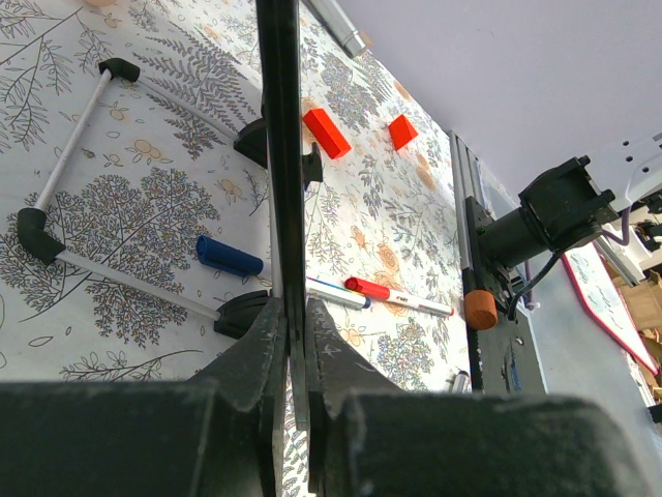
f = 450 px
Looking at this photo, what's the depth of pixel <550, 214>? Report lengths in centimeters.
Maybe 51.3 centimeters.
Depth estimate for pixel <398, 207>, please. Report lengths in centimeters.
Maybe 48.3 centimeters.
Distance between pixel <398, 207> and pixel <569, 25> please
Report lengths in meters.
That's roughly 0.472 meters.
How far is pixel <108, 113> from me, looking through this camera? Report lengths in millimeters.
Estimated at 253 millimeters.
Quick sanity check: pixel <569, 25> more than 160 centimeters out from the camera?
no
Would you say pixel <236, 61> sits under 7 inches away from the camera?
no
